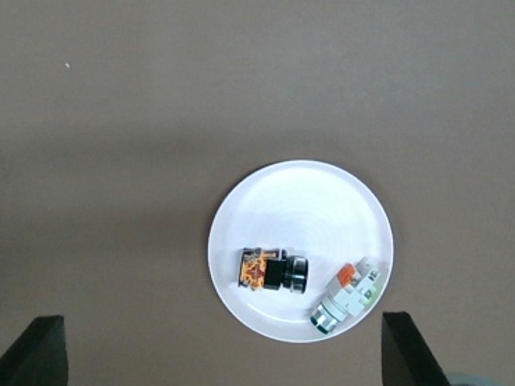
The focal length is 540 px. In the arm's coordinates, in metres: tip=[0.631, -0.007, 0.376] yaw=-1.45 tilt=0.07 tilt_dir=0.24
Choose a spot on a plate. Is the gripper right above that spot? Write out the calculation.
Plate: at (297, 196)
Going straight down, the gripper lands at: (247, 171)
Offset right in the image ≈ 0.050 m
Offset up in the image ≈ -0.026 m
Image right, in the arm's axes = (cos(yaw), sin(yaw)) = (cos(-1.45), sin(-1.45)) = (0.121, -0.993)
Image up, in the arm's axes = (-sin(yaw), cos(yaw)) = (0.993, 0.121)
Move = offset right × image right + offset up × image up = 0.050 × (0.121, -0.993) + (-0.026) × (0.993, 0.121) = (-0.020, -0.053) m
New position = tip + move = (0.631, -0.007) + (-0.020, -0.053) = (0.611, -0.060) m
Distance to move = √((-0.020)² + (-0.053)²) = 0.057 m
Lined up (within 0.02 m)? 0.057 ≥ 0.02, so no
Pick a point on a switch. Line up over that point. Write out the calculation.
Switch: at (272, 272)
Going straight down, the gripper lands at: (247, 171)
Offset right in the image ≈ 0.024 m
Offset up in the image ≈ -0.096 m
Image right, in the arm's axes = (cos(yaw), sin(yaw)) = (cos(-1.45), sin(-1.45)) = (0.121, -0.993)
Image up, in the arm's axes = (-sin(yaw), cos(yaw)) = (0.993, 0.121)
Move = offset right × image right + offset up × image up = 0.024 × (0.121, -0.993) + (-0.096) × (0.993, 0.121) = (-0.092, -0.035) m
New position = tip + move = (0.631, -0.007) + (-0.092, -0.035) = (0.539, -0.042) m
Distance to move = √((-0.092)² + (-0.035)²) = 0.098 m
Lined up before the move (within 0.02 m)? 0.098 ≥ 0.02, so no
